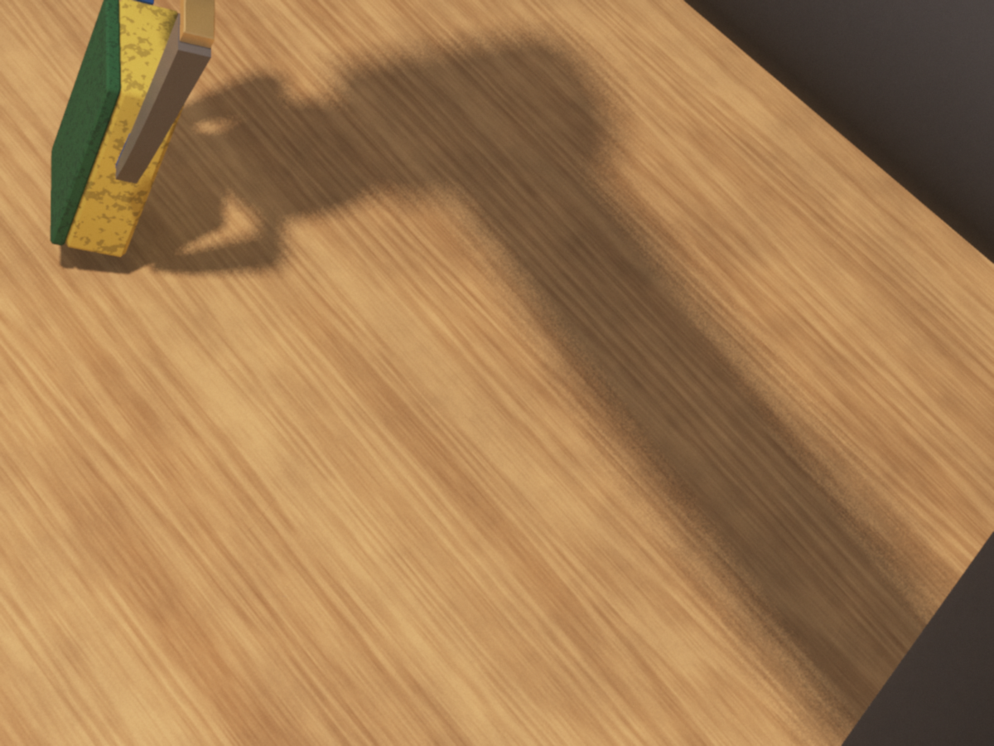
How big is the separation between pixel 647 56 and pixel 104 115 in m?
0.350

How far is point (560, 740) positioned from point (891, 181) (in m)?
0.395

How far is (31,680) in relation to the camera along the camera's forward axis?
800 millimetres

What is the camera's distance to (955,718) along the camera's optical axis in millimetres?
423

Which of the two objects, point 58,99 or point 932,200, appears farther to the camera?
point 58,99

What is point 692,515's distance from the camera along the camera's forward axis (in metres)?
0.919

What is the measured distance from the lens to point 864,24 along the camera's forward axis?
0.418m

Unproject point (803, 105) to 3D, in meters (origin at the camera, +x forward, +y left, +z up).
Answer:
(1.117, -0.159, 0.139)

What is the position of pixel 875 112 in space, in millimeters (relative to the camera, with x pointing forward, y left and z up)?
(418, -74, 51)

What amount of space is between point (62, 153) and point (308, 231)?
0.120m

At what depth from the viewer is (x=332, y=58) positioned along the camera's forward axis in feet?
3.494

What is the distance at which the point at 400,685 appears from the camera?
2.731 ft

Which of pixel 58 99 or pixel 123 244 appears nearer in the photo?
pixel 123 244

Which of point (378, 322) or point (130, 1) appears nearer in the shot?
point (130, 1)

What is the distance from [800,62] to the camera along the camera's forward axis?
0.441 m

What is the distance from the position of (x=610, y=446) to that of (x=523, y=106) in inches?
8.54

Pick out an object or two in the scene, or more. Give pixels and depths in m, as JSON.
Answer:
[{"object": "sponge", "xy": [106, 128], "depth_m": 0.872}]

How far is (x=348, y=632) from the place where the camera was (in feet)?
2.766
